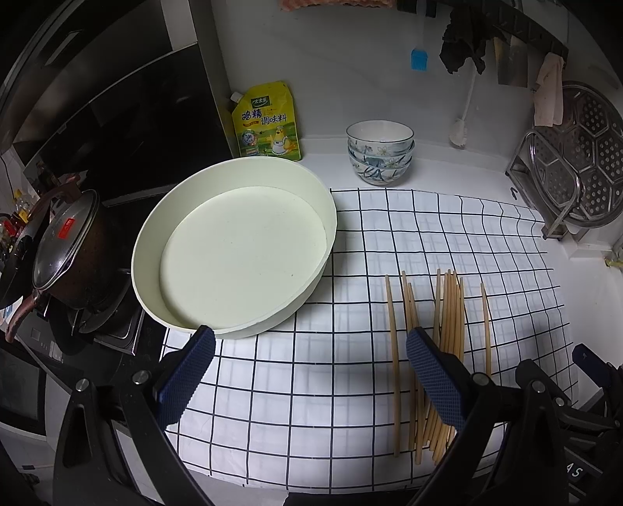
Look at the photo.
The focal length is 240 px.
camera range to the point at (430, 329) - 27 centimetres
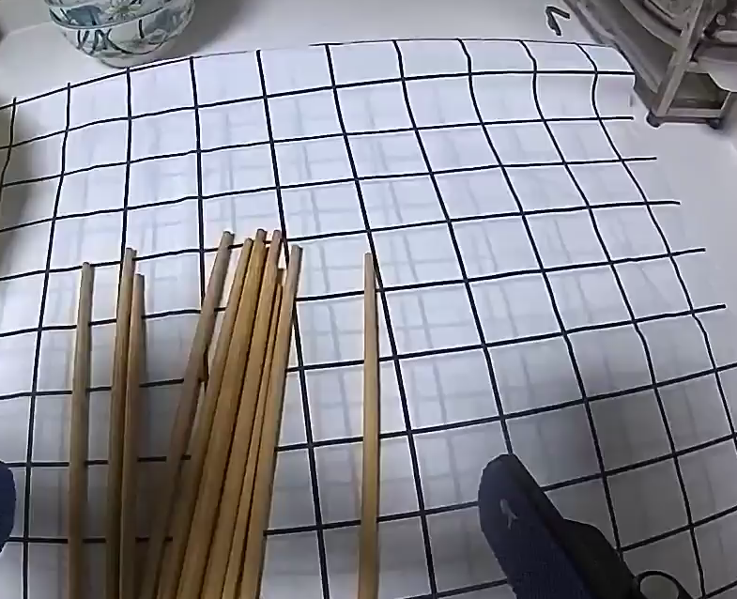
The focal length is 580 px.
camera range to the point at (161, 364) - 28 centimetres
